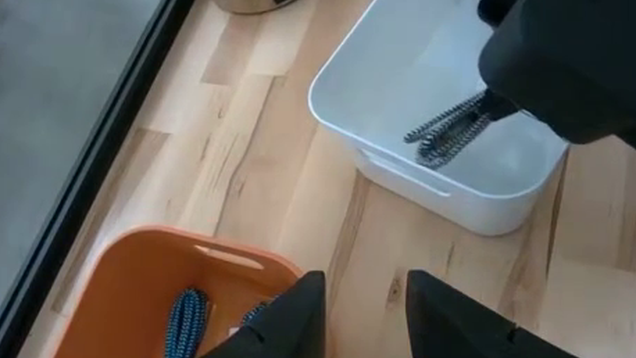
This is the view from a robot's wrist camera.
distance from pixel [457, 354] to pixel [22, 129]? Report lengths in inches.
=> 89.2 inches
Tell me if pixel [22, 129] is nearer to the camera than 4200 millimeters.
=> yes
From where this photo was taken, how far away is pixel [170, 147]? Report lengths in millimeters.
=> 393 millimeters
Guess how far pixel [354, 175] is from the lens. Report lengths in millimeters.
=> 325 millimeters
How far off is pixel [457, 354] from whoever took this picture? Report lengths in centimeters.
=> 7.0 centimeters
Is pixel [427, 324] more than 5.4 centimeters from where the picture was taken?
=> yes
